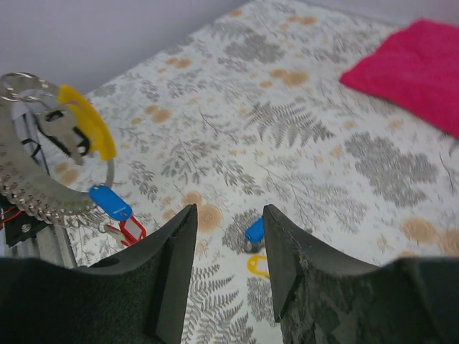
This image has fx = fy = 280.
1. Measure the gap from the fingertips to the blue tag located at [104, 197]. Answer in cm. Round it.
15 cm
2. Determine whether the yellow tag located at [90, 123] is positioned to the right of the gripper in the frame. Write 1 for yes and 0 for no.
0
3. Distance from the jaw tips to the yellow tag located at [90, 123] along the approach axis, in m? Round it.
0.11 m
